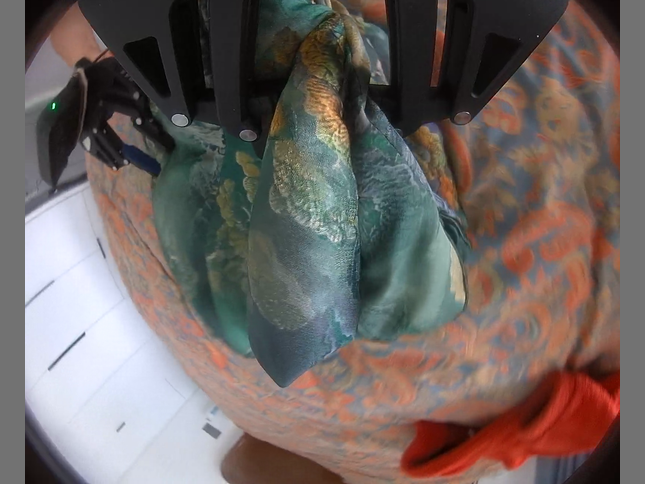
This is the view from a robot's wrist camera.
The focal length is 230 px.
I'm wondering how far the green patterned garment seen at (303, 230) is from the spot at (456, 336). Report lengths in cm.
23.0
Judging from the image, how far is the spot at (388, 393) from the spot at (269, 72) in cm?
38.1
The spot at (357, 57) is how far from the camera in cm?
6.7
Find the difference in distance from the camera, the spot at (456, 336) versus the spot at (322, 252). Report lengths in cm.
13.3
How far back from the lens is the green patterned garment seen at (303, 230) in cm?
6.8
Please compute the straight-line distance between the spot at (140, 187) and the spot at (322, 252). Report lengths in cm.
39.8
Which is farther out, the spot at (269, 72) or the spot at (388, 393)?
spot at (388, 393)
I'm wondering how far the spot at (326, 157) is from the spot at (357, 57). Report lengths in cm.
4.6
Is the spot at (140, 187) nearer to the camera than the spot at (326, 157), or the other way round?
spot at (326, 157)
